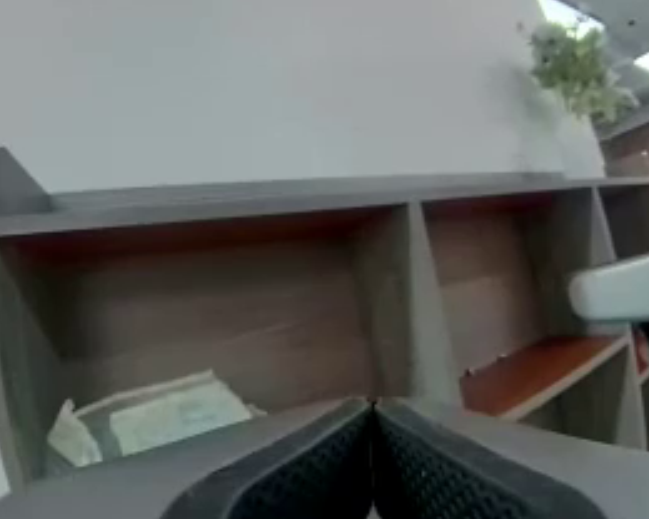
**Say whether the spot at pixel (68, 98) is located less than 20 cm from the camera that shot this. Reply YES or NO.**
NO

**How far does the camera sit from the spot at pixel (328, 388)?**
The camera is 39.0 cm from the spot at pixel (328, 388).

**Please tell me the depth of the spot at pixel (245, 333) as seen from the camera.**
I'd estimate 36.9 cm.

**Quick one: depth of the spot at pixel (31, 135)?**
Roughly 31.5 cm from the viewpoint.

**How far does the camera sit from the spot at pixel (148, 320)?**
Maybe 33.7 cm.

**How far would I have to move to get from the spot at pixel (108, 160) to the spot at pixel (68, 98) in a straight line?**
About 8.5 cm apart.

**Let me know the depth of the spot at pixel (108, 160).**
Maybe 34.2 cm.

